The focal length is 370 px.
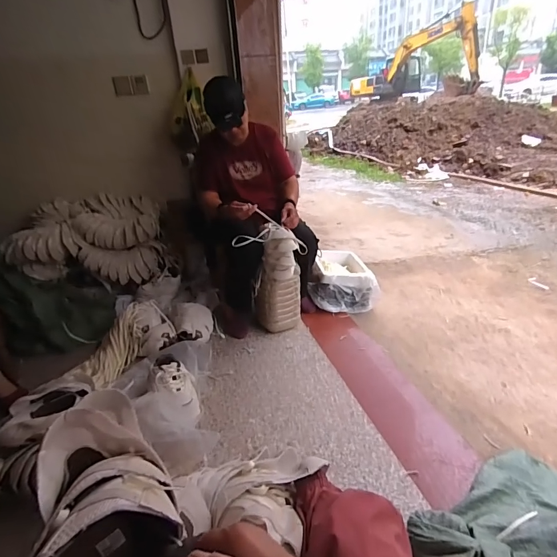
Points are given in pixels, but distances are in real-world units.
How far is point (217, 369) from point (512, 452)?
3.108 feet

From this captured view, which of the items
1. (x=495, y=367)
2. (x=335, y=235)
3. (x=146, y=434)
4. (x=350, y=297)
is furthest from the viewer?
(x=335, y=235)

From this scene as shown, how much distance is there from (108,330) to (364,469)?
1.085m

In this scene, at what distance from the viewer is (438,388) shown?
129.2 cm

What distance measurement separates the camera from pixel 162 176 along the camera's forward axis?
2.239 m

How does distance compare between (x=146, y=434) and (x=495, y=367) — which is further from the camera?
(x=495, y=367)

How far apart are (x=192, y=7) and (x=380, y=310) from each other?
5.495 ft

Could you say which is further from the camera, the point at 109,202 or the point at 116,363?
the point at 109,202

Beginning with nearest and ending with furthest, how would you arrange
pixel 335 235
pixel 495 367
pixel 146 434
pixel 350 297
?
pixel 146 434 → pixel 495 367 → pixel 350 297 → pixel 335 235

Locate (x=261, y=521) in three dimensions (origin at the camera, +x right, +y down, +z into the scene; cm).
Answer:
(-2.2, 31.3, 47.9)

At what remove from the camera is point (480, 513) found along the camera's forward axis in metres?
0.875

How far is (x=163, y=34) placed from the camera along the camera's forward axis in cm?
181.5

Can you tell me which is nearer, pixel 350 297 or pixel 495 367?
pixel 495 367

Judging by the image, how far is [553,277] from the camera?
86.63 inches

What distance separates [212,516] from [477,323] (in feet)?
5.082

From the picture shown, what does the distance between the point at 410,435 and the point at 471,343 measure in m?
0.638

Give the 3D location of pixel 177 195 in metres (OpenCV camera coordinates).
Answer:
(-0.626, -0.516, 2.308)

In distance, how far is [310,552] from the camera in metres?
0.462

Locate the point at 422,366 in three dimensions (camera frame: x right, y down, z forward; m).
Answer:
(0.539, 0.330, 1.388)

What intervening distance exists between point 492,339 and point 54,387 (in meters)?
1.657

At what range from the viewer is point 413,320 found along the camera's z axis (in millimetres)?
1706

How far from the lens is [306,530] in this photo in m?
0.491

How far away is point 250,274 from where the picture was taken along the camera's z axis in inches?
61.07
